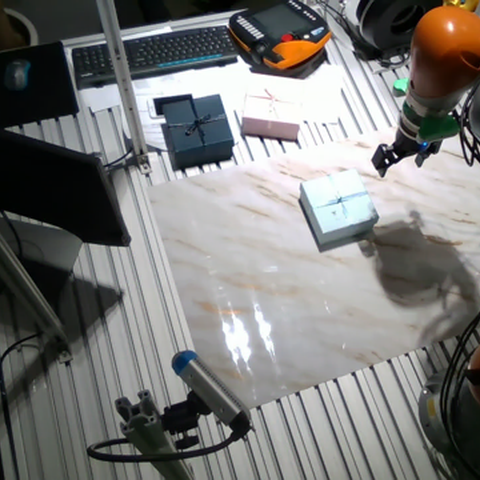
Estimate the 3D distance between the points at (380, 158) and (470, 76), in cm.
29.8
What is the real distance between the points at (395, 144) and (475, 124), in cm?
34.9
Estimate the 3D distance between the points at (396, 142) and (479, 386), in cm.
51.8
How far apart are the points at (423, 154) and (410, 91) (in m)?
0.211
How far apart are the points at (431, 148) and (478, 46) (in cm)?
36.6
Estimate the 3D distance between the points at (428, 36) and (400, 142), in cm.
28.3
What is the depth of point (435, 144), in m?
1.275
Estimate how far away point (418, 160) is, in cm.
134.5
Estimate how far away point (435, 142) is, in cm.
127.5
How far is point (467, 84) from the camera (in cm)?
101.4
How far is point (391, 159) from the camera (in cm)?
127.3
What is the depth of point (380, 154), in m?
1.255
